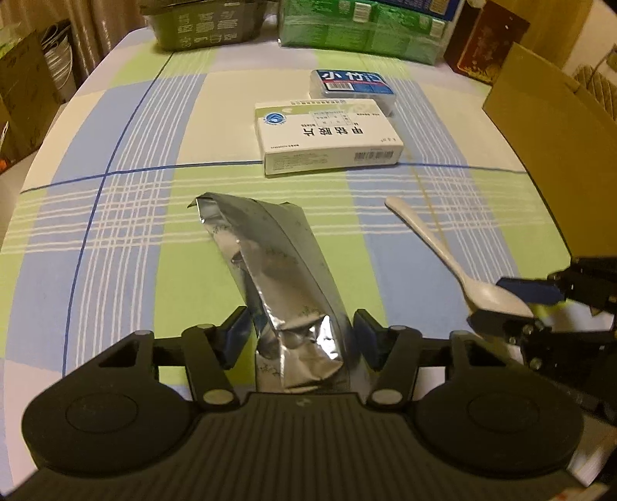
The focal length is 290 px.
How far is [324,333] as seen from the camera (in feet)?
0.349

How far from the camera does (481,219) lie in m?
0.228

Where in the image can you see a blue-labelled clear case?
(353, 87)

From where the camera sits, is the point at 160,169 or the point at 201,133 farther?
the point at 201,133

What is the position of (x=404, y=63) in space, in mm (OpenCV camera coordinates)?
(162, -290, 374)

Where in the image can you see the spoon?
[443, 254]

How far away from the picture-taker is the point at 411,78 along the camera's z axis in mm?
348

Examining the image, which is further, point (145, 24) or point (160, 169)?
point (145, 24)

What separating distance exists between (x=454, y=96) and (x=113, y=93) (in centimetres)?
47.4

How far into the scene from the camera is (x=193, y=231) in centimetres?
19.2

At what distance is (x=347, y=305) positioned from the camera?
0.580 ft

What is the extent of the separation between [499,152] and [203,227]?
0.350 meters

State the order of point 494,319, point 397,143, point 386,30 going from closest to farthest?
1. point 494,319
2. point 397,143
3. point 386,30

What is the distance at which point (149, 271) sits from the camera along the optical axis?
17.4cm

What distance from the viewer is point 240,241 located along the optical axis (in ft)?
0.401

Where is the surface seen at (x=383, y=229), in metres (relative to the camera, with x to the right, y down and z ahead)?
(0.060, -0.011, 0.210)

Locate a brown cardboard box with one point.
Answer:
(555, 153)

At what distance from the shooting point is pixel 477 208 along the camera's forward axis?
0.234m

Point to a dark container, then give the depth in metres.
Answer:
(208, 23), 0.300 metres

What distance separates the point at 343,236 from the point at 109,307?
17.1 centimetres

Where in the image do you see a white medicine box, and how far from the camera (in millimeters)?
[328,135], 219 millimeters

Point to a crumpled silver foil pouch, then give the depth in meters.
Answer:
(269, 269), 0.117 meters

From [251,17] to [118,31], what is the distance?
3.828 ft
